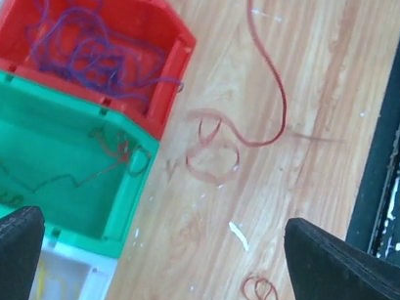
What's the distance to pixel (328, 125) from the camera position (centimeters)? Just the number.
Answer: 49.1
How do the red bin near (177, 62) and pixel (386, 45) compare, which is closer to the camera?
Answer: red bin near (177, 62)
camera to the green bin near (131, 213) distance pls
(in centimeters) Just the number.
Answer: 39.6
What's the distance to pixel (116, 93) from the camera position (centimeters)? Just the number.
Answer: 44.7
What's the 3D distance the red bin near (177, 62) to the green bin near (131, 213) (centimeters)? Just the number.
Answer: 16.0
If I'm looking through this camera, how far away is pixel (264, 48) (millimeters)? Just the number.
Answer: 501
